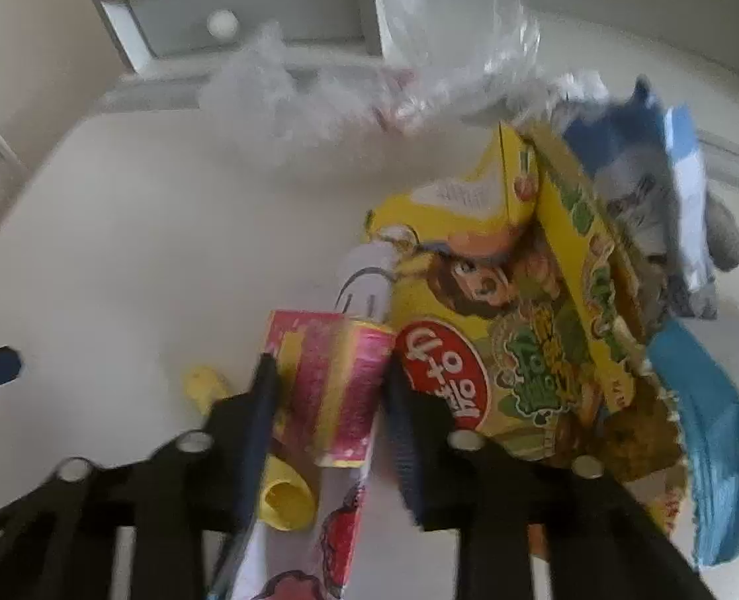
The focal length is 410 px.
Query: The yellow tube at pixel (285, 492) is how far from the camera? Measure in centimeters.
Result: Roughly 12.1 centimetres
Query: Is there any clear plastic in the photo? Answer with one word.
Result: Yes
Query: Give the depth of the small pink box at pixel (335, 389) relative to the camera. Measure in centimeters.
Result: Roughly 10.8 centimetres
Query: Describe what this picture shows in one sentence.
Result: A black gripper holds a small pink and yellow box above a white surface scattered with crumpled packaging, including a yellow packet with a cartoon face, clear plastic and blue wrappers.
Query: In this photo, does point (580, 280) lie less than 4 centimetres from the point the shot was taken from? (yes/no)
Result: No
